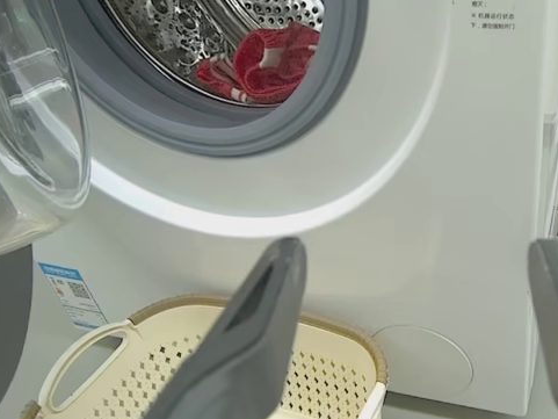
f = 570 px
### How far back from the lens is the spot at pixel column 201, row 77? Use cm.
approximately 55.8 cm

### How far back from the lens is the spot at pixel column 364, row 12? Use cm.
approximately 37.7 cm

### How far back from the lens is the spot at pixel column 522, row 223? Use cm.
approximately 38.8 cm

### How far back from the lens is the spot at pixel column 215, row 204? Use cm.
approximately 52.8 cm

